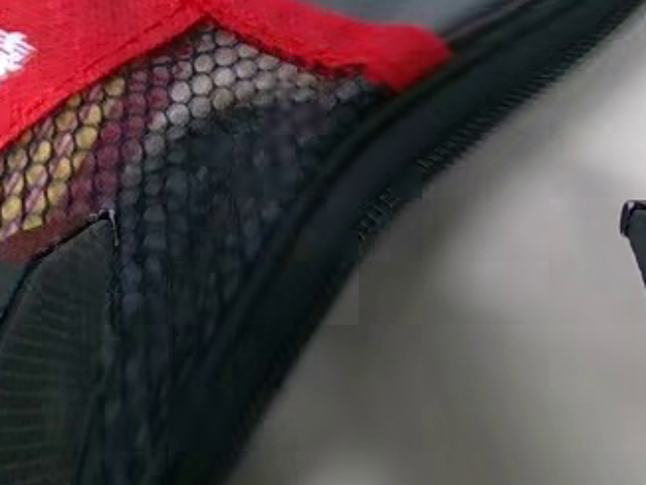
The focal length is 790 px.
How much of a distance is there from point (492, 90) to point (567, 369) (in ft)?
0.150

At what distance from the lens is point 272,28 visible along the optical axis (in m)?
0.126

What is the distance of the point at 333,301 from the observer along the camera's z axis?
0.130 meters

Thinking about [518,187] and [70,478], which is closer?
[70,478]

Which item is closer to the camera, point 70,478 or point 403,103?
point 70,478

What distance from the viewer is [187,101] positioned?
4.95 inches

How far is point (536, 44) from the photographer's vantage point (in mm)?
131

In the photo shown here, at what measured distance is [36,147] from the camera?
12.5cm

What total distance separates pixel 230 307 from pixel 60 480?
3.6cm

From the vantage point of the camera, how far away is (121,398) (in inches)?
4.22

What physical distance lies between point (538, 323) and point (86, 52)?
0.286 ft

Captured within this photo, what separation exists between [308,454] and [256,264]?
32 mm

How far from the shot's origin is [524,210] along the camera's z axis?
5.17 inches

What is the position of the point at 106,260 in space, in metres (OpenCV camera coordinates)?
(-0.027, 0.002, 0.096)

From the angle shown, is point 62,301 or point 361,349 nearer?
point 62,301

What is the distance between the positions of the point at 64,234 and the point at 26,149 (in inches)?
1.85

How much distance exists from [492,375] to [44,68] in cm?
9.0

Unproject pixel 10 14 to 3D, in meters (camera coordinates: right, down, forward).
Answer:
(-0.057, -0.042, 0.137)

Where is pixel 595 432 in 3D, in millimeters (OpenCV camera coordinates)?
(39, 27, 117)

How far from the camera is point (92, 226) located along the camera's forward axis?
92 millimetres

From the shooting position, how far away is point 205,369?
0.110 meters
